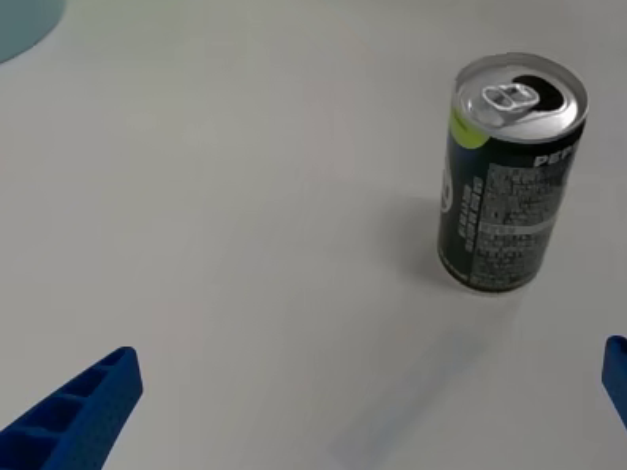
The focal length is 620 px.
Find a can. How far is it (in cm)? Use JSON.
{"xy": [509, 192], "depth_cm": 24.2}
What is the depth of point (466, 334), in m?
0.28
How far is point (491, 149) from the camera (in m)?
0.23
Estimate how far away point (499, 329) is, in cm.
28.4
